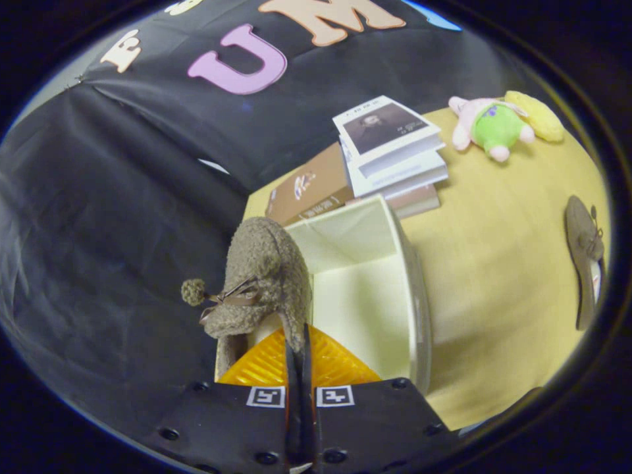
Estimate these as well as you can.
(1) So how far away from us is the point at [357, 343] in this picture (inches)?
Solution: 11.3 inches.
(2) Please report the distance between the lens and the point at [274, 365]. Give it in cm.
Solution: 8.9 centimeters.
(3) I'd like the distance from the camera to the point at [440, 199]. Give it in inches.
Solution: 13.6 inches.
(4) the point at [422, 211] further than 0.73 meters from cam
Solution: No.
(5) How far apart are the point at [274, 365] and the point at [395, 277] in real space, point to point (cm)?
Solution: 25.3 centimeters.
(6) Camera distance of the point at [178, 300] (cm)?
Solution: 49.0 centimeters.
